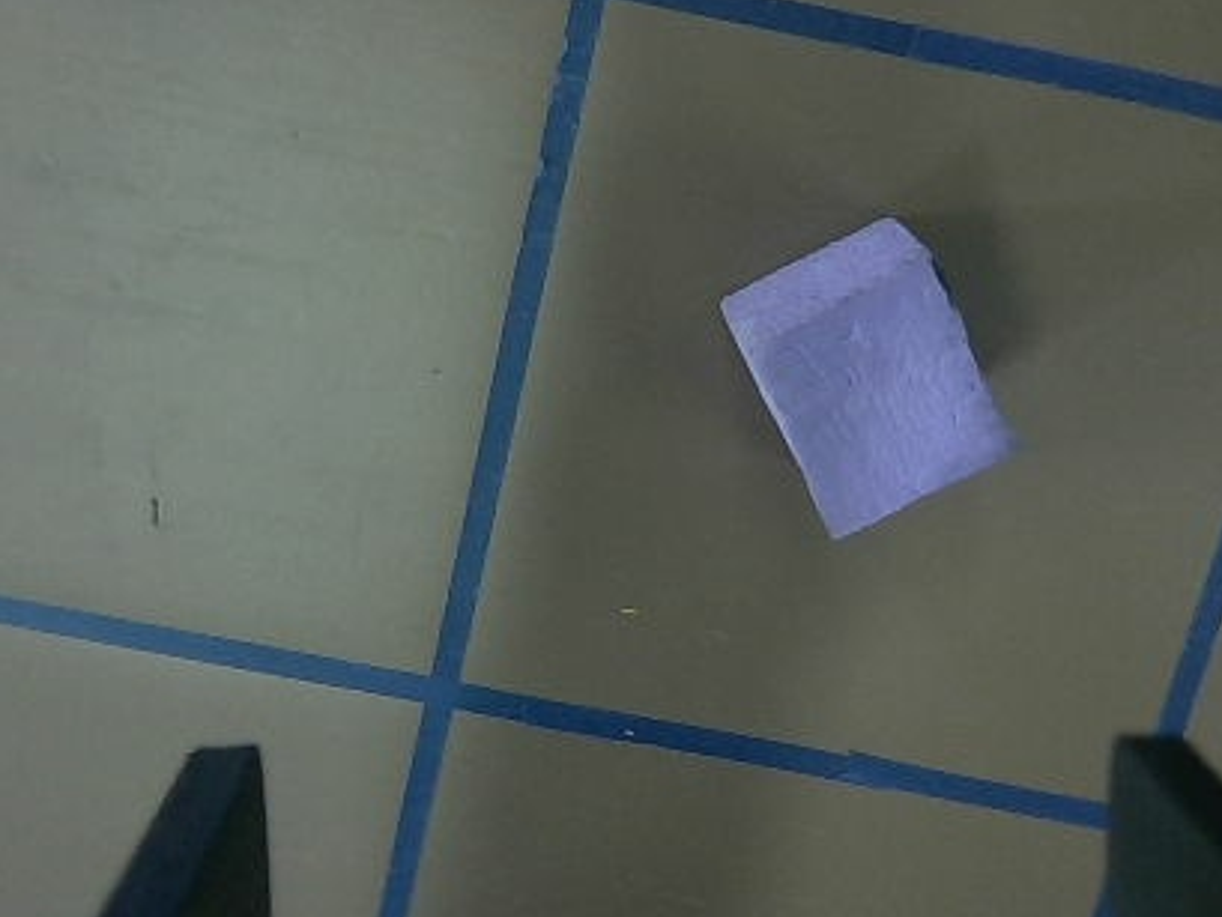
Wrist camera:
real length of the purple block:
7.8 cm
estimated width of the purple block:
5.5 cm
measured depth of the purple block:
37.2 cm
